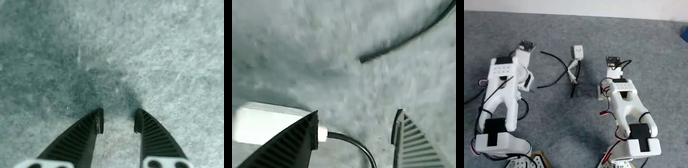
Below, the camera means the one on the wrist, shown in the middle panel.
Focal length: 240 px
Say which is more distant from the camera: the white block at x=264, y=122 or the surface at x=289, y=135.
Answer:
the white block at x=264, y=122
What's the camera depth reading for the surface at x=298, y=72?
Answer:
Close to 157 mm.
Which one's further back, the surface at x=275, y=141 or the surface at x=393, y=45?
Answer:
the surface at x=393, y=45
